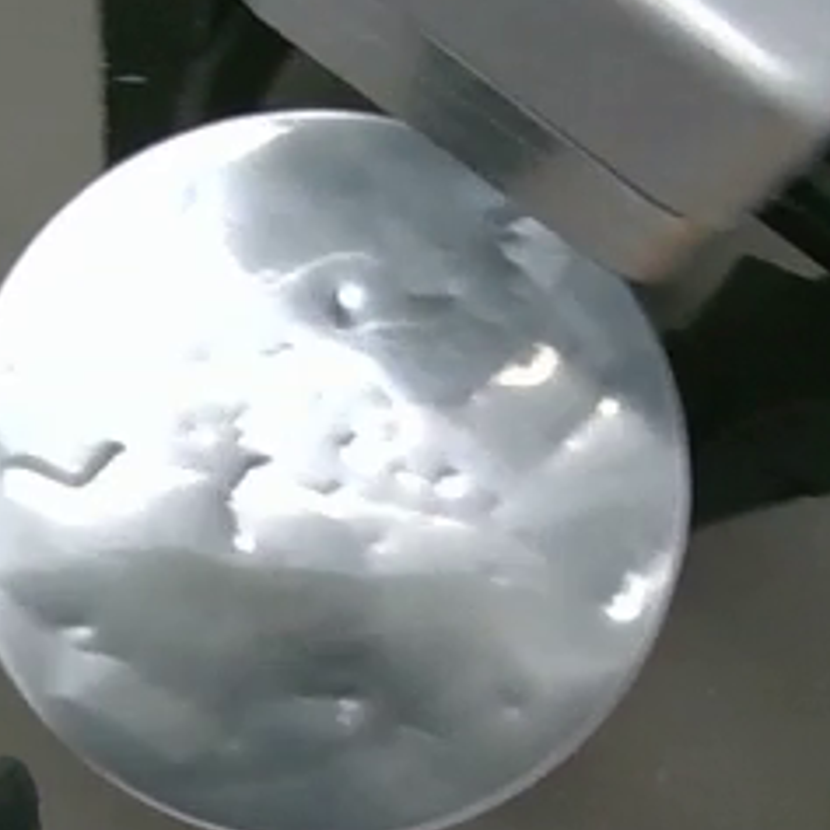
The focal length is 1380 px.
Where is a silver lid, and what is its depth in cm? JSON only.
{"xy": [323, 443], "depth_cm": 15.8}
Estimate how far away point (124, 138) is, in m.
0.192
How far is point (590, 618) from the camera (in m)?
0.166
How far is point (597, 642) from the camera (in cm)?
16.6
